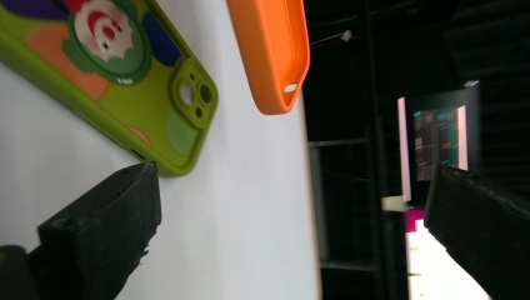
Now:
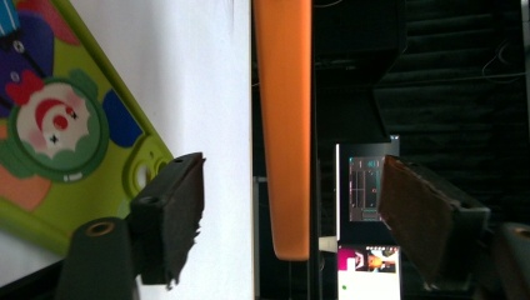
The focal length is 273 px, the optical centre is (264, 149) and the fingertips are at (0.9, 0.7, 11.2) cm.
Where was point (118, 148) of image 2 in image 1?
[160, 64]
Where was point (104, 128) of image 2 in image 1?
[146, 44]
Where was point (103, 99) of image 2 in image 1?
[142, 19]
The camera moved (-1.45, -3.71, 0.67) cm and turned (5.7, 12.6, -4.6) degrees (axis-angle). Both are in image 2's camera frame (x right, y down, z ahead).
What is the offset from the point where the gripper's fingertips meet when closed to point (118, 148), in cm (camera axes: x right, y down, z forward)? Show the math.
In image 1: (160, 64)
Lens distortion: small
Without the rotation = (160, 64) rotated by (-5.7, -12.6, 4.6) degrees = (95, 74)
Parallax in y = 74 − 148 = -74 px
Pixels from centre = 74 − 149 = -75 px
Depth = (focal length × move down − pixels from centre × move ahead) / parallax = (273 × (-3.71) − (-75) × 0.67) / (-74) = (-1012.83 − (-50.25)) / (-74) = -962.58 / (-74) = 13.0 cm
Right of the camera ≈ -7.1 cm
Down from the camera ≈ -0.1 cm
From the fingertips = (right, down, depth) − fingertips = (-7.1, -0.1, 13.0) − (0.9, 0.7, 11.2) = (-8.0, -0.8, 1.8) cm
Between the fingers? no
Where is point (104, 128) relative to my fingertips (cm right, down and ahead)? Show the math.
In image 1: (146, 44)
Lens distortion: small
Without the rotation = (146, 44) rotated by (-5.7, -12.6, 4.6) degrees = (81, 51)
Parallax in y = 51 − 128 = -77 px
Pixels from centre = 51 − 149 = -98 px
Depth = (focal length × move down − pixels from centre × move ahead) / parallax = (273 × (-3.71) − (-98) × 0.67) / (-77) = (-1012.83 − (-65.66)) / (-77) = -947.17 / (-77) = 12.3 cm
Right of the camera = (x − centre x) × depth / focal length = (104 − 264) × 12.3 / 273 = -7.2 cm
Down from the camera = (y − centre y) × depth / focal length = (128 − 149) × 12.3 / 273 = -0.9 cm
From the fingertips = (right, down, depth) − fingertips = (-7.2, -0.9, 12.3) − (0.9, 0.7, 11.2) = (-8.1, -1.6, 1.1) cm
Between the fingers? no
